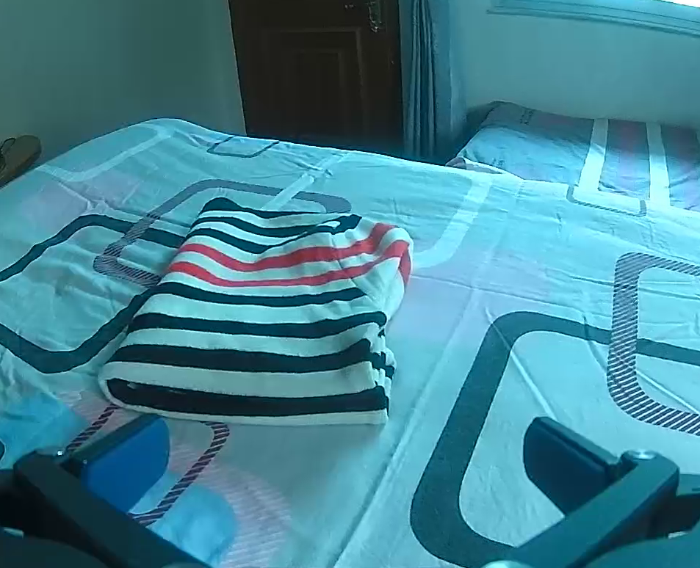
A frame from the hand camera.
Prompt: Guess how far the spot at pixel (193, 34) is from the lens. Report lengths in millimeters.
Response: Around 2205 millimeters.

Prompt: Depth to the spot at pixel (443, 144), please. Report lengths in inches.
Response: 78.7 inches from the camera.

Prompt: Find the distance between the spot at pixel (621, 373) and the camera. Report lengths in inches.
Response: I'd estimate 16.4 inches.

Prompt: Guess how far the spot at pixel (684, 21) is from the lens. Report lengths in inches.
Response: The spot at pixel (684, 21) sits about 61.0 inches away.

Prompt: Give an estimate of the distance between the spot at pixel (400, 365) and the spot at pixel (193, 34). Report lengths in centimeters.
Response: It's about 224.9 centimeters.

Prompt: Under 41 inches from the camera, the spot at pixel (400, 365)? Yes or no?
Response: Yes

